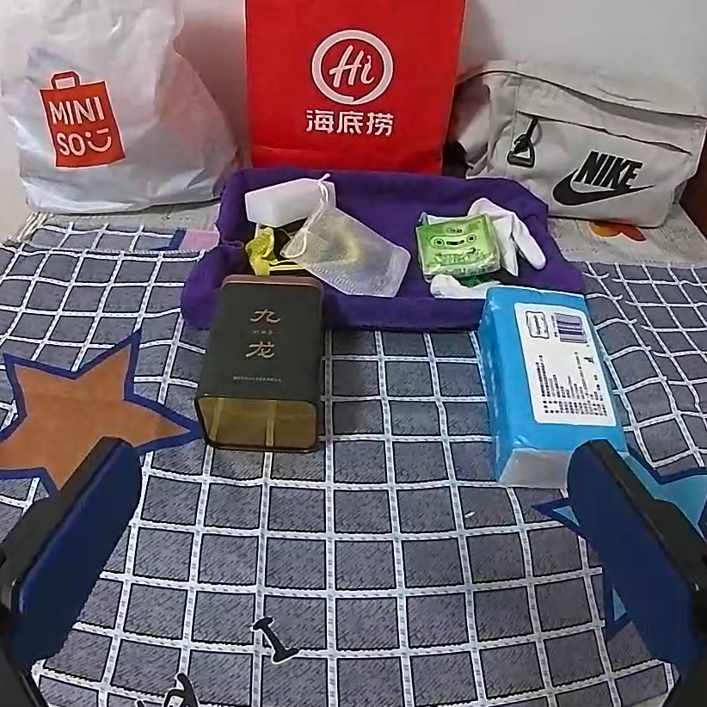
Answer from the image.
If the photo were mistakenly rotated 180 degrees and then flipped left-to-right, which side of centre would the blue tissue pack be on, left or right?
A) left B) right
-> B
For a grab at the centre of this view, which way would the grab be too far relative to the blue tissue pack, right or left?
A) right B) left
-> B
